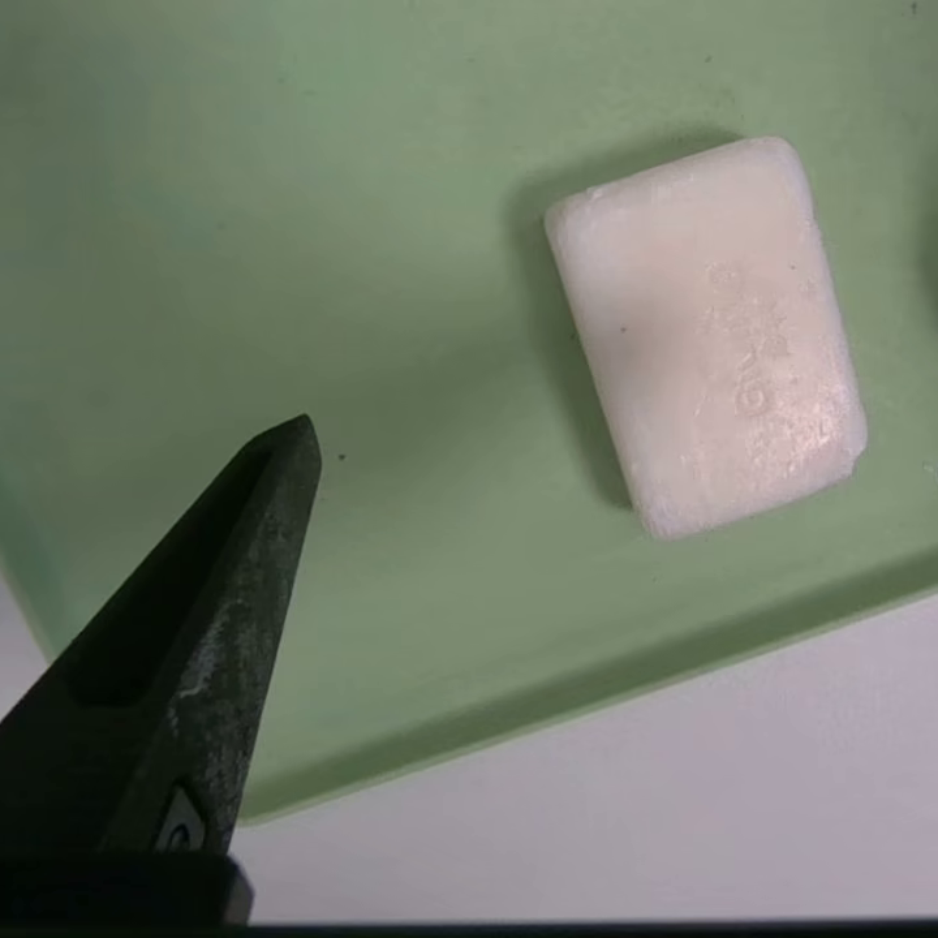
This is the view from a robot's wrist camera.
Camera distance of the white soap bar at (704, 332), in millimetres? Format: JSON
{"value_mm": 194}
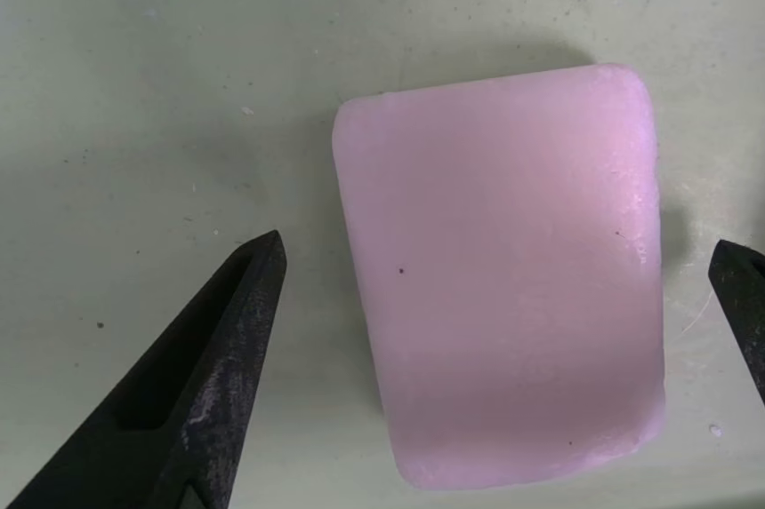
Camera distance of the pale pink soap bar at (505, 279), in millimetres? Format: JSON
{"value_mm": 109}
